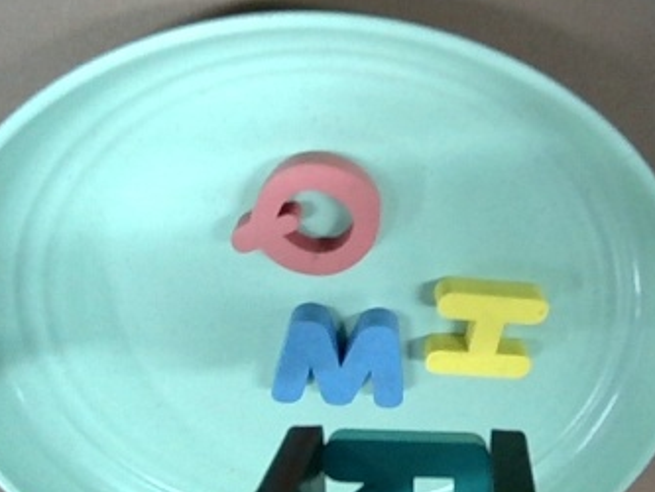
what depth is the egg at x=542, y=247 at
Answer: This photo doesn't show any egg.
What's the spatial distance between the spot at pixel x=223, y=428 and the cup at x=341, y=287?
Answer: I don't see any cup in this image.
